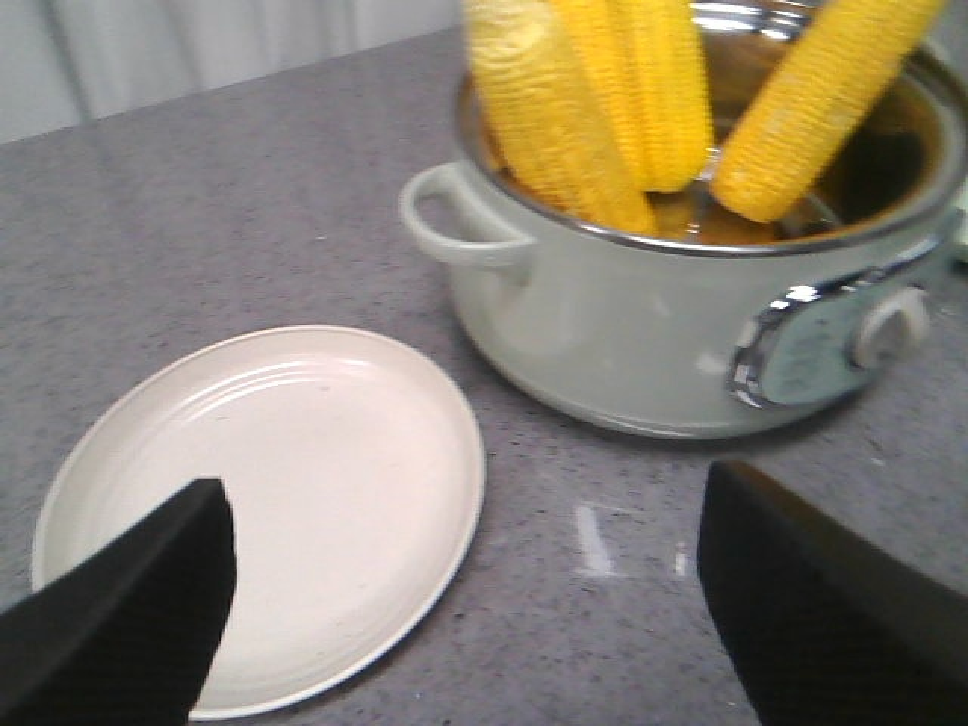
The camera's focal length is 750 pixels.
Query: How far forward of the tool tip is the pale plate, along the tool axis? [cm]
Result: About 23.6 centimeters
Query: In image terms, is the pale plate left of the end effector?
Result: Yes
